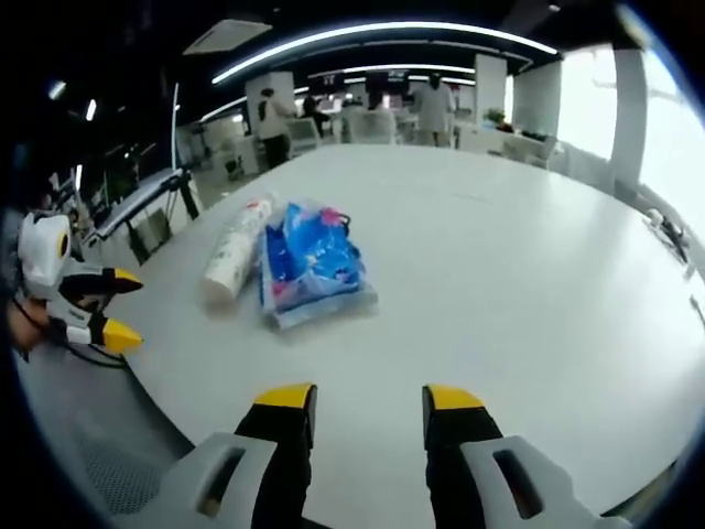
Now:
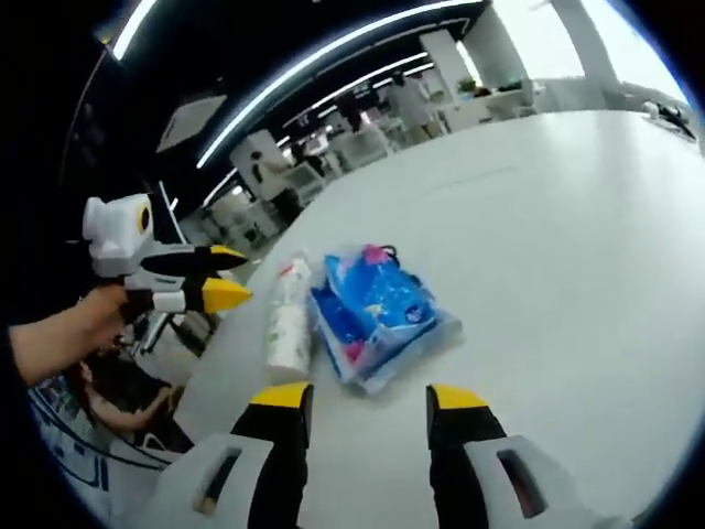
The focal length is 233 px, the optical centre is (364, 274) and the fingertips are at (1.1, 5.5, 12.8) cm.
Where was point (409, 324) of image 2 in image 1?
[333, 280]
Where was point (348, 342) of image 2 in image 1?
[279, 279]
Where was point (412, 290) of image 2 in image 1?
[349, 257]
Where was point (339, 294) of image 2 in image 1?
[288, 238]
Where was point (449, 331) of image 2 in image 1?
[366, 300]
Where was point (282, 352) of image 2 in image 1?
[222, 269]
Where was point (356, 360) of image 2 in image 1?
[279, 295]
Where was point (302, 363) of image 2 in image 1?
[235, 285]
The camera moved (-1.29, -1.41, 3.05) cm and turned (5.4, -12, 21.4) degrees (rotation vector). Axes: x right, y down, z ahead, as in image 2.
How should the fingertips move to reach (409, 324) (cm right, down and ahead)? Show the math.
Same point in image 1: (333, 280)
Lens distortion: small
Without the rotation = (333, 280) rotated by (-5.4, 12, -21.4) degrees = (389, 304)
Disparity in x = 389 − 409 = -20 px
Pixels from centre = 389 − 364 = 25 px
Depth = (focal length × move right − pixels from centre × move ahead) ÷ disparity = (233 × (-1.29) − 25 × 3.05) ÷ (-20) = (-300.57 − 76.25) ÷ (-20) = -376.82 ÷ (-20) = 18.8 cm
Right of the camera ≈ 3.8 cm
Down from the camera ≈ 4.2 cm
From the fingertips = (right, down, depth) − fingertips = (3.8, 4.2, 18.8) − (1.1, 5.5, 12.8) = (2.7, -1.3, 6.0) cm
Between the fingers? no
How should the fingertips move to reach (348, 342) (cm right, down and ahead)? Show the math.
Same point in image 1: (279, 279)
Lens distortion: small
Without the rotation = (279, 279) rotated by (-5.4, 12, -21.4) degrees = (341, 321)
Disparity in y = 321 − 342 = -21 px
Pixels from centre = 321 − 274 = 47 px
Depth = (focal length × move down − pixels from centre × move ahead) ÷ disparity = (233 × (-1.41) − 47 × 3.05) ÷ (-21) = (-328.53 − 143.35) ÷ (-21) = -471.88 ÷ (-21) = 22.5 cm
Right of the camera = (x − centre x) × depth ÷ focal length = (348 − 364) × 22.5 ÷ 233 = -1.5 cm
Down from the camera = (y − centre y) × depth ÷ focal length = (342 − 274) × 22.5 ÷ 233 = 6.6 cm
From the fingertips = (right, down, depth) − fingertips = (-1.5, 6.6, 22.5) − (1.1, 5.5, 12.8) = (-2.6, 1.1, 9.7) cm
Between the fingers? no
